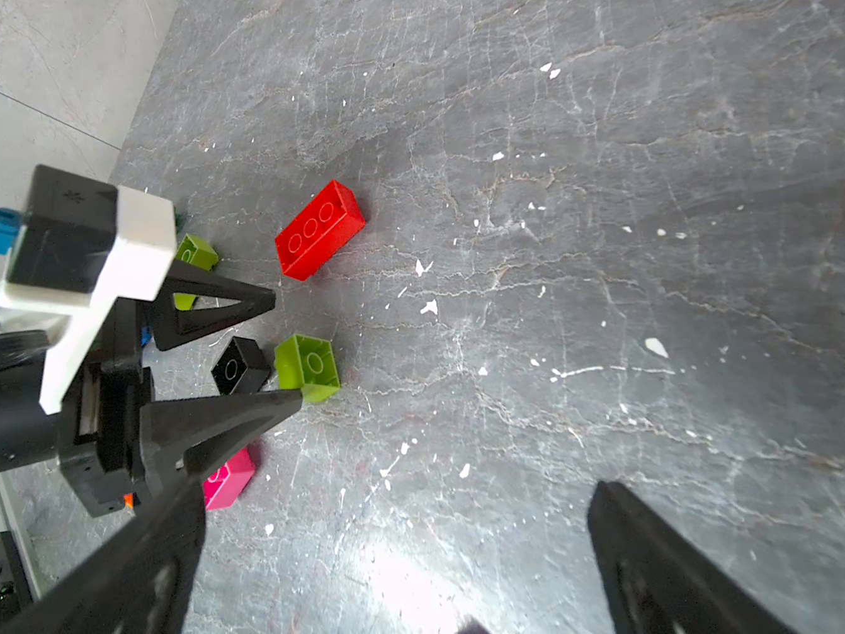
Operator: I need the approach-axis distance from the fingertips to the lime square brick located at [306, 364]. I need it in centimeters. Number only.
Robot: 14.0
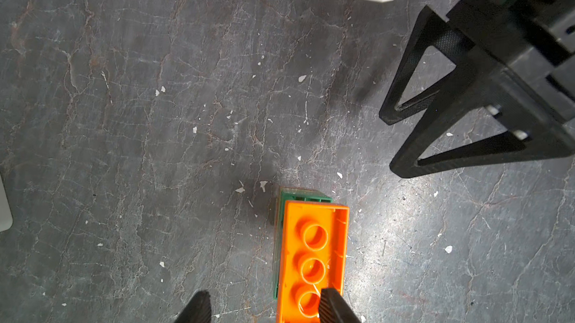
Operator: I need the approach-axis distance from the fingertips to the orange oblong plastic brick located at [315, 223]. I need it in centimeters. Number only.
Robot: 3.5
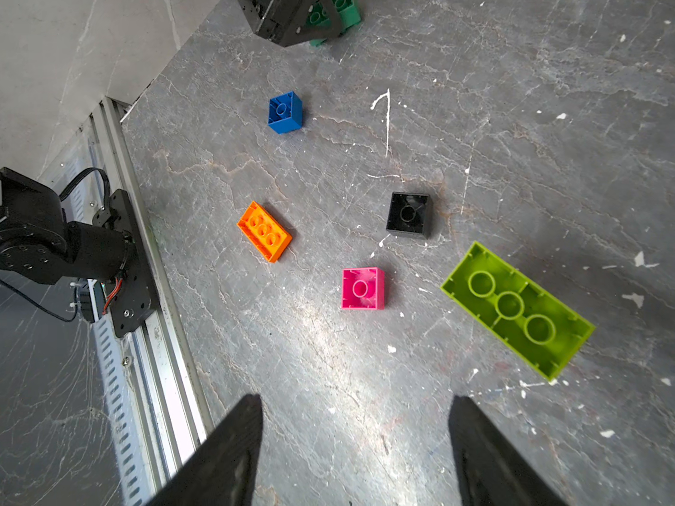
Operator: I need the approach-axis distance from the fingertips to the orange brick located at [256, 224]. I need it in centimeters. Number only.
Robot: 23.3
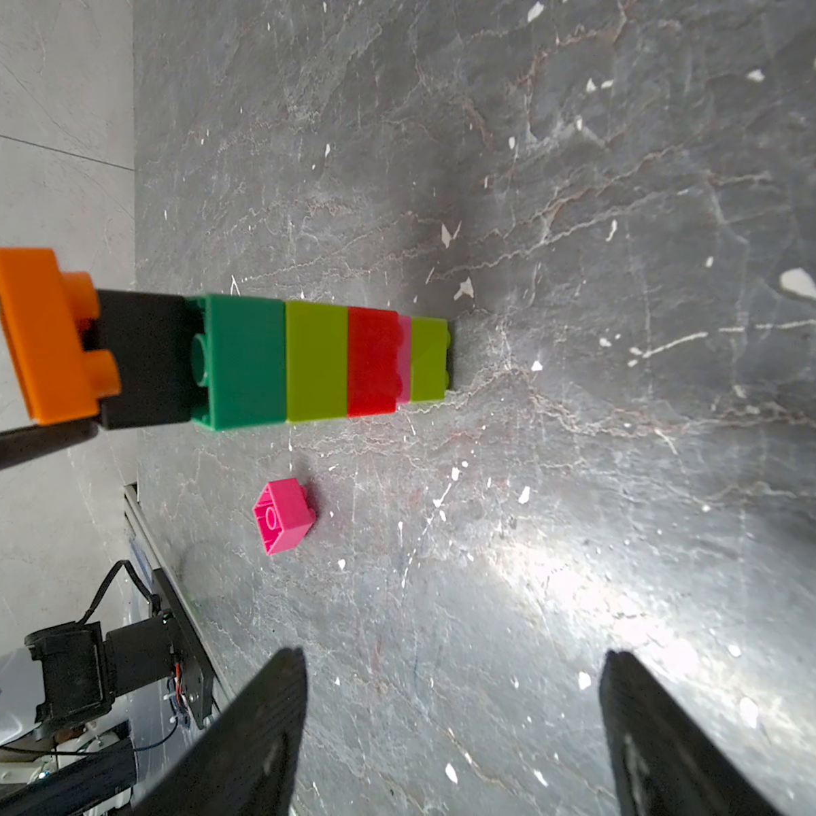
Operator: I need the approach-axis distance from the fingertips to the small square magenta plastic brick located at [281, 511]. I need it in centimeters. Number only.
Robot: 15.5
